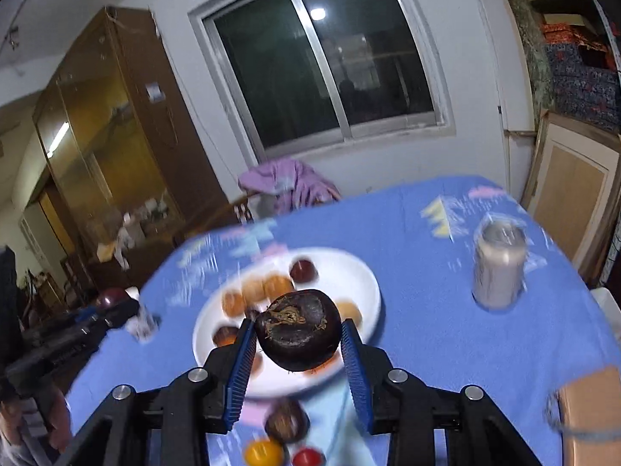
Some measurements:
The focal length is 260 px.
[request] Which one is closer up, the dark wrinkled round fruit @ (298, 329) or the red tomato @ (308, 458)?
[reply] I'd say the dark wrinkled round fruit.
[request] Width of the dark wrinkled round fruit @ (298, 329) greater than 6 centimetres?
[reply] No.
